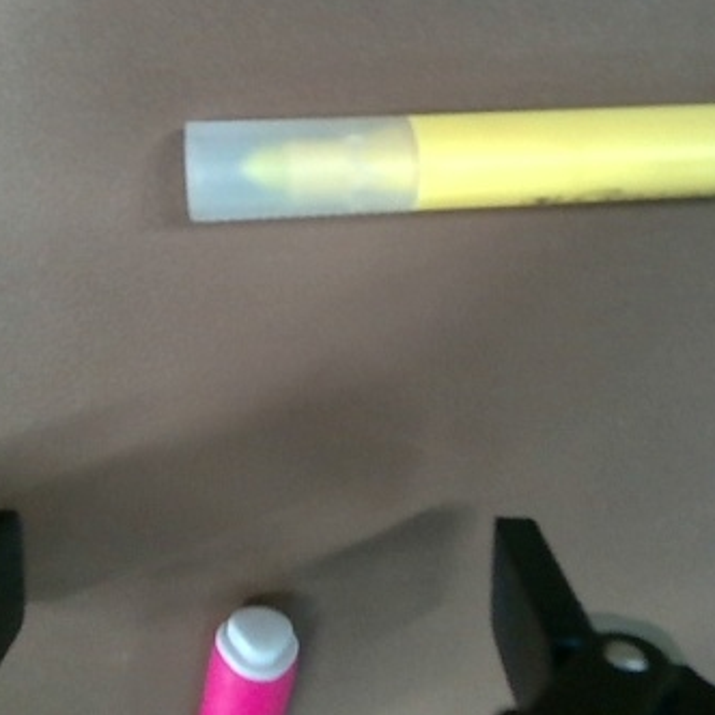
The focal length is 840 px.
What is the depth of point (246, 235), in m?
0.14
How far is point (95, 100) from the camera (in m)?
0.13
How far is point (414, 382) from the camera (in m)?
0.15
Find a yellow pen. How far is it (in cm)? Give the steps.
Location: (515, 158)
Edges: (579, 111), (583, 204)
Apparent span = sqrt((583 - 579)^2 + (204 - 111)^2) = 93 px
Actual span ≈ 1.5 cm
Distance = focal length * actual span / apparent span = 840 * 1.5 / 93 = 13.5 cm
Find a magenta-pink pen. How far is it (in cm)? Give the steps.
Location: (253, 668)
Edges: (207, 673), (291, 690)
Apparent span = sqrt((291 - 207)^2 + (690 - 673)^2) = 86 px
Actual span ≈ 1.6 cm
Distance = focal length * actual span / apparent span = 840 * 1.6 / 86 = 15.6 cm
